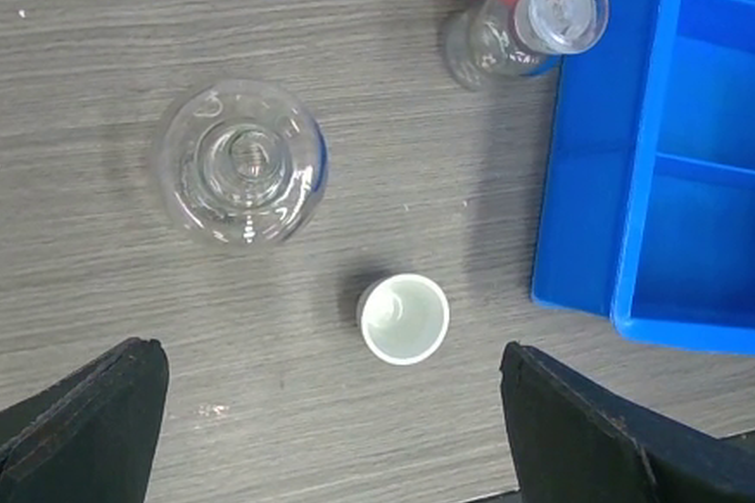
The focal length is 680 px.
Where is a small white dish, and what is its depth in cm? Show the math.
Position in the image: (403, 320)
Edge pixels: (359, 328), (449, 310)
Size in pixels = √((449 − 359)² + (328 − 310)²) = 92 px
Physical size ≈ 4.7 cm
Depth = focal length × physical size / size in pixels = 680 × 4.7 / 92 = 34.7 cm
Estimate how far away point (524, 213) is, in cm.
38.8
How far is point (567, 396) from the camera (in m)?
0.107
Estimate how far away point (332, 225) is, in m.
0.360
